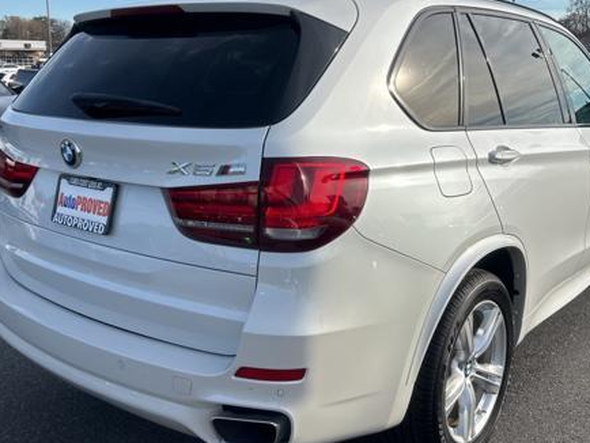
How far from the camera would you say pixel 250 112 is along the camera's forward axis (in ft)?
7.19

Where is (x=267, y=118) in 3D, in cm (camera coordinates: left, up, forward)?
(9, 32, 215)

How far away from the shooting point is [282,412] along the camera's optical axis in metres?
2.15

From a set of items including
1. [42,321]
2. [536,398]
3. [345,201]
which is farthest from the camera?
[536,398]

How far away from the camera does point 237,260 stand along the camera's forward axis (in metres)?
2.13

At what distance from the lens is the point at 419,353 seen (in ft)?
7.96

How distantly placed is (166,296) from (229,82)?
732 mm

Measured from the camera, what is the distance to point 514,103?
3.18 meters

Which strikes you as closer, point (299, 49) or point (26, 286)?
point (299, 49)

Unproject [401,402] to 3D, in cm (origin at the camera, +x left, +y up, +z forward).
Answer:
(-37, -63, 242)

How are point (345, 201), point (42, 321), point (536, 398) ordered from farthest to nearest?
point (536, 398)
point (42, 321)
point (345, 201)

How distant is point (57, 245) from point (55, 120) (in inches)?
18.7

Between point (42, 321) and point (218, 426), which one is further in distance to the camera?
point (42, 321)

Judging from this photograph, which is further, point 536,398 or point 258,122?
point 536,398

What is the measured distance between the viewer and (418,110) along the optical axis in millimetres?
2510

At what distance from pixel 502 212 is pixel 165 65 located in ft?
4.70

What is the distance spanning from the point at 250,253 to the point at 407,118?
0.77 meters

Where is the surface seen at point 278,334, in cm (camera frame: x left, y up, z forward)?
(5, -34, 208)

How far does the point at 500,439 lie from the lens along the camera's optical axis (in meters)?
3.05

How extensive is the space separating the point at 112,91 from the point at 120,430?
152cm

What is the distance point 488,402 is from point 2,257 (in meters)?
2.16

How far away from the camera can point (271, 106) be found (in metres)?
2.18

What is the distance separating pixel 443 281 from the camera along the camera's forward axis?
2.47 metres
